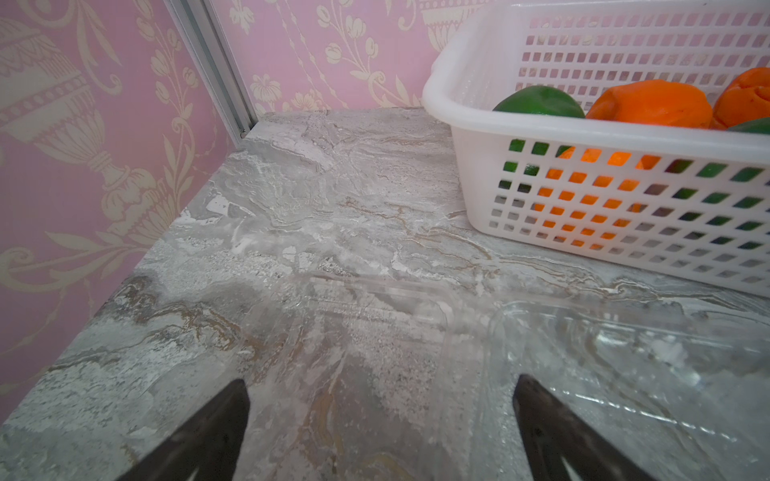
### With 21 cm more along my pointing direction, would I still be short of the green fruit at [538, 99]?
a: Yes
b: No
b

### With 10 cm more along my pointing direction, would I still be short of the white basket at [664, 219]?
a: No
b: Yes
a

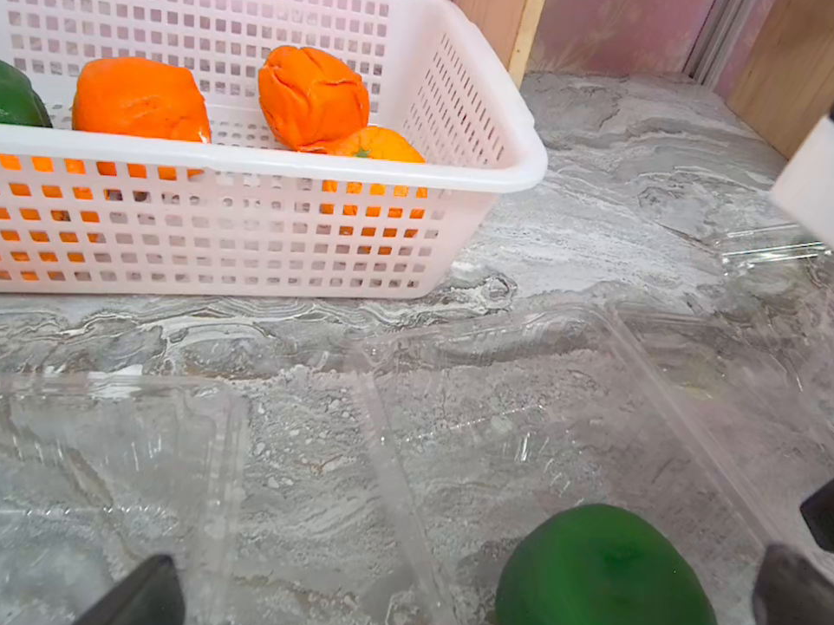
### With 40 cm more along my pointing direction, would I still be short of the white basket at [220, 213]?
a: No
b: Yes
a

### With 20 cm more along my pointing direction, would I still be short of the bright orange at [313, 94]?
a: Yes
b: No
a

